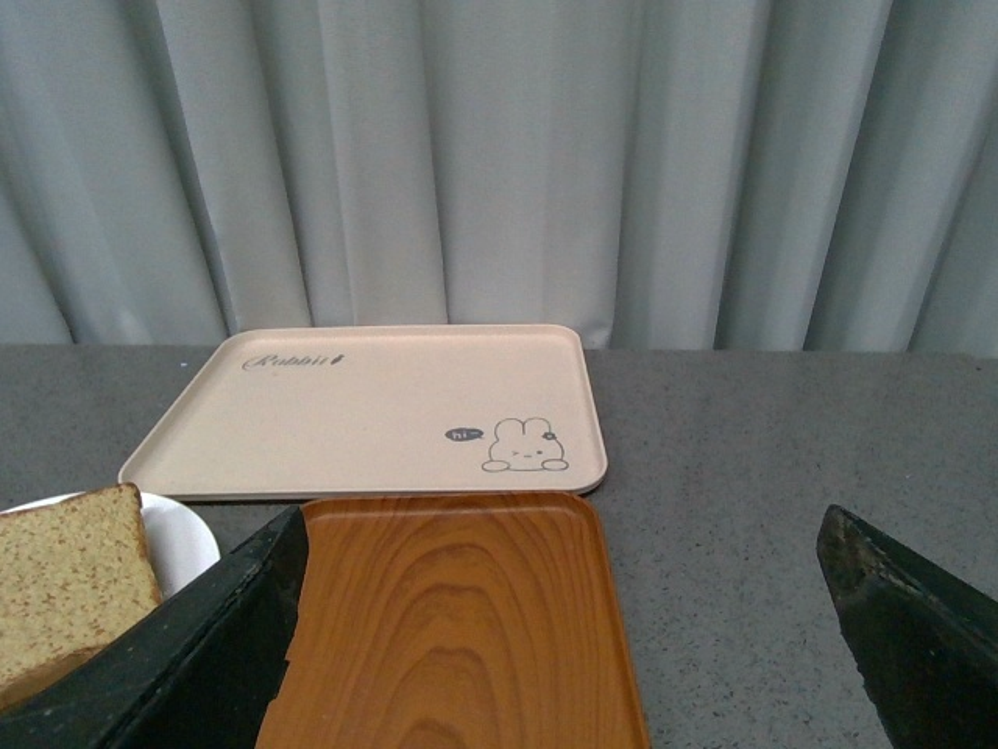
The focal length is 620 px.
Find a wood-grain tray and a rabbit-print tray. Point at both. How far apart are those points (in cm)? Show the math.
Wood-grain tray: at (452, 623), depth ~ 36.5 cm
Rabbit-print tray: at (375, 404), depth ~ 56.3 cm
Offset in the image plane ~ 14.8 cm
Depth offset = 56.3 - 36.5 = 19.8 cm
Straight-line distance = sqrt(offset in the image plane**2 + depth offset**2) = sqrt(14.8**2 + 19.8**2) = 24.7 cm
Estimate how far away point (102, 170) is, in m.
0.572
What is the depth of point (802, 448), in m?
0.507
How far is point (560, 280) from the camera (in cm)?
63.5
